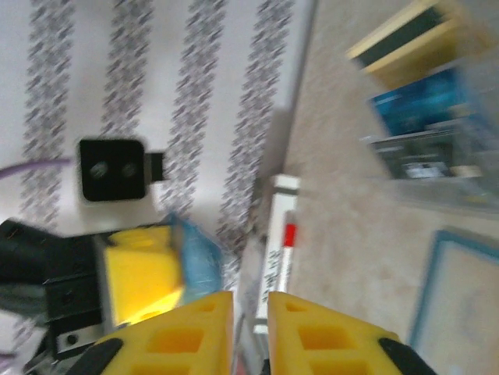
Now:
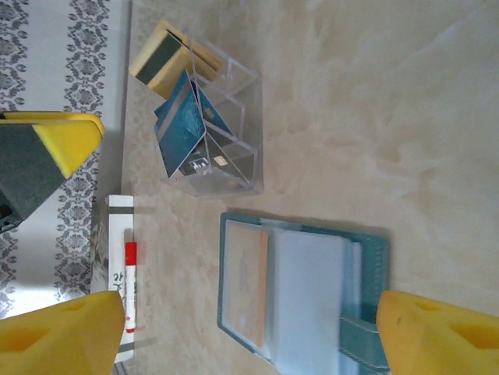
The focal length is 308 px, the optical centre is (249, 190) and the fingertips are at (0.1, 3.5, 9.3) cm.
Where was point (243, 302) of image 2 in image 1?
[461, 349]
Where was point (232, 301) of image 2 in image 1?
[440, 339]
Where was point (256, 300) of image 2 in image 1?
[488, 358]
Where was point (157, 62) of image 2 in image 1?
[395, 41]
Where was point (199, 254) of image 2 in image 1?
[387, 264]
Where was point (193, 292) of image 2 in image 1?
[369, 302]
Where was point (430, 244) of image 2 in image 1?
out of view
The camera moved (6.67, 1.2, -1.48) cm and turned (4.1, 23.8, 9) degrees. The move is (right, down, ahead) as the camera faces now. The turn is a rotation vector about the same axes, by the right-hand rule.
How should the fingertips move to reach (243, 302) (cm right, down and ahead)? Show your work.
Match in image 1: (461, 349)
Lens distortion: small
Corrected for the turn = (461, 349) rotated by (-4.1, -23.8, -9) degrees = (331, 325)
Disparity in x = 331 − 243 = 88 px
Pixels from centre = 331 − 249 = 82 px
Depth = (focal length × move right − pixels from centre × move ahead) ÷ disparity = (308 × 6.67 − 82 × (-1.48)) ÷ 88 = (2054.36 − (-121.36)) ÷ 88 = 2175.72 ÷ 88 = 24.7 cm
Right of the camera = (x − centre x) × depth ÷ focal length = (243 − 249) × 24.7 ÷ 308 = -0.5 cm
Down from the camera = (y − centre y) × depth ÷ focal length = (302 − 190) × 24.7 ÷ 308 = 9.0 cm
Offset = (right, down, depth) − fingertips = (-0.5, 9.0, 24.7) − (0.1, 3.5, 9.3) = (-0.6, 5.5, 15.4) cm
Between the fingers? no
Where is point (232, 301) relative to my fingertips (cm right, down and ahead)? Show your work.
Match in image 1: (440, 339)
Lens distortion: small
Corrected for the turn = (440, 339) rotated by (-4.1, -23.8, -9) degrees = (315, 322)
Disparity in x = 315 − 232 = 83 px
Pixels from centre = 315 − 249 = 66 px
Depth = (focal length × move right − pixels from centre × move ahead) ÷ disparity = (308 × 6.67 − 66 × (-1.48)) ÷ 83 = (2054.36 − (-97.68)) ÷ 83 = 2152.04 ÷ 83 = 25.9 cm
Right of the camera = (x − centre x) × depth ÷ focal length = (232 − 249) × 25.9 ÷ 308 = -1.4 cm
Down from the camera = (y − centre y) × depth ÷ focal length = (301 − 190) × 25.9 ÷ 308 = 9.3 cm
Offset = (right, down, depth) − fingertips = (-1.4, 9.3, 25.9) − (0.1, 3.5, 9.3) = (-1.5, 5.8, 16.6) cm
Between the fingers? no
